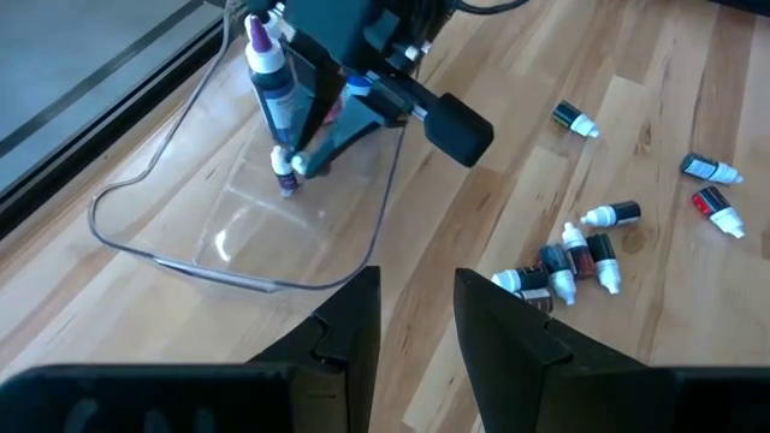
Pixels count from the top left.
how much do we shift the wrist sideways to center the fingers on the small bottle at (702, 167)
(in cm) right: 28.1
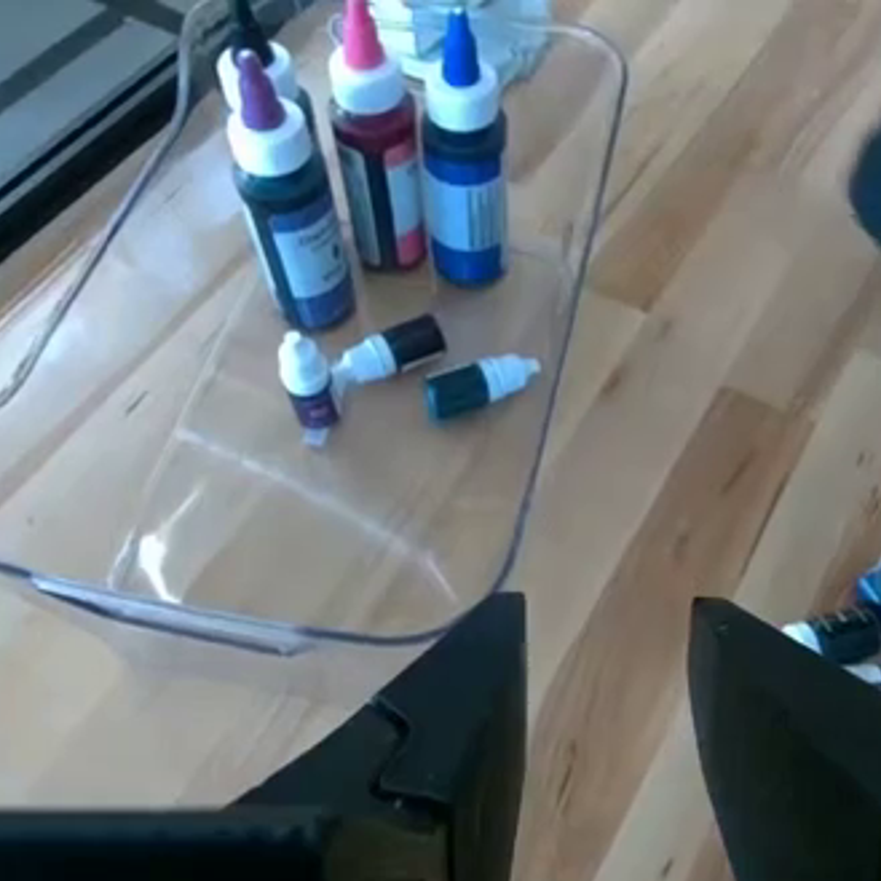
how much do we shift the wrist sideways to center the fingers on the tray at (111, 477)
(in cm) left: 18.5
